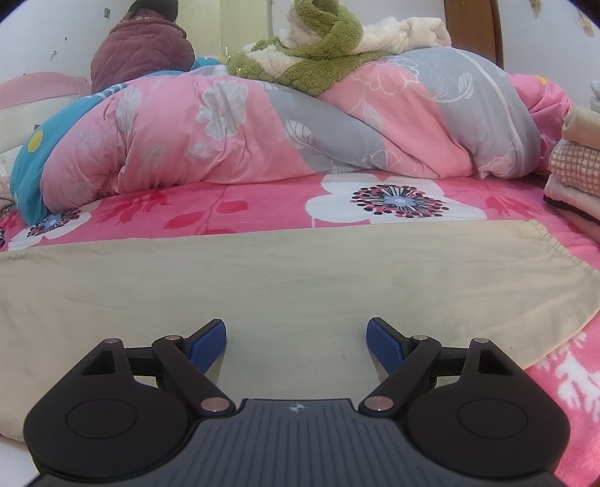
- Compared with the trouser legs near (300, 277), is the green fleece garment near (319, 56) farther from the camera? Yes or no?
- Yes
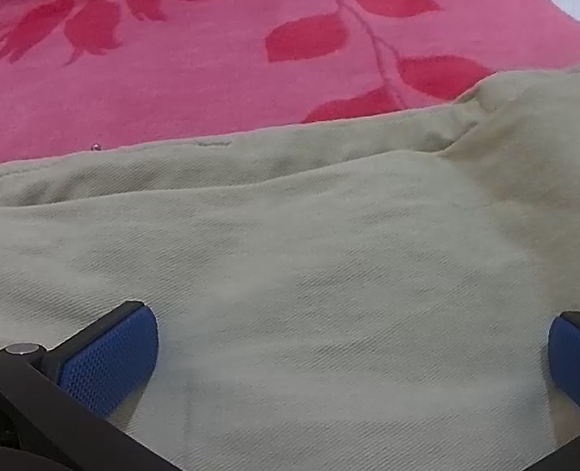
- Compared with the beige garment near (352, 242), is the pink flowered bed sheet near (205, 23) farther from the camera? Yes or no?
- Yes
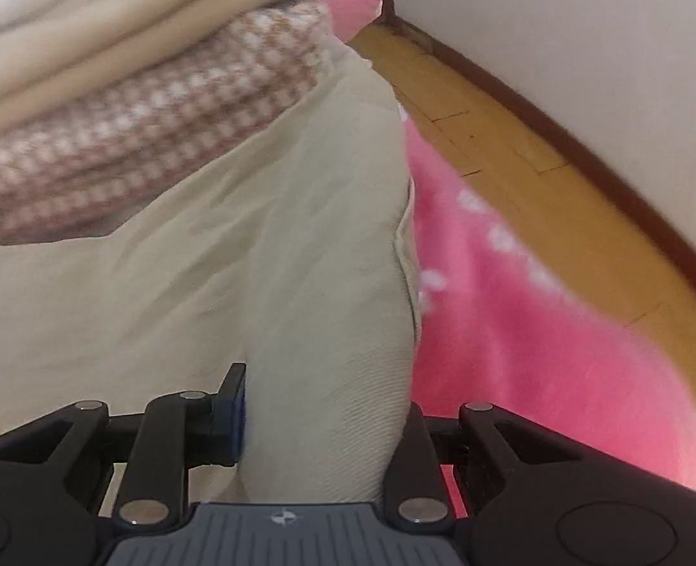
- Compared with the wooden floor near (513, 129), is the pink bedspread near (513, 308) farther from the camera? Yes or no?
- No
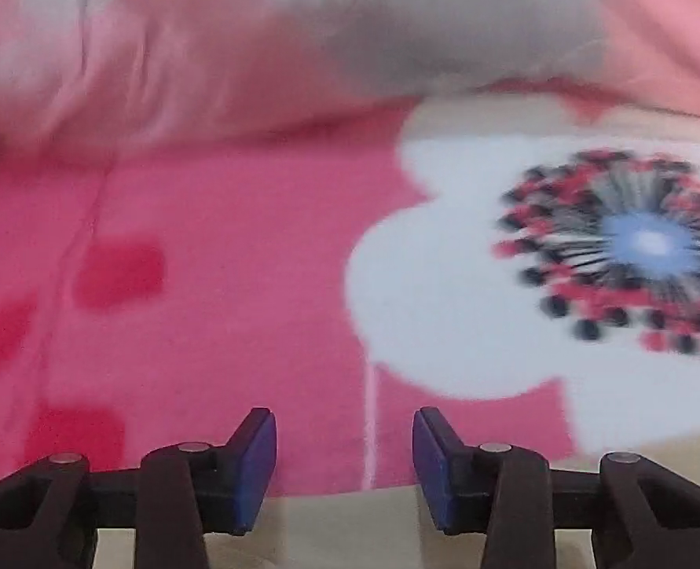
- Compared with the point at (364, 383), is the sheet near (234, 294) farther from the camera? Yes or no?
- Yes
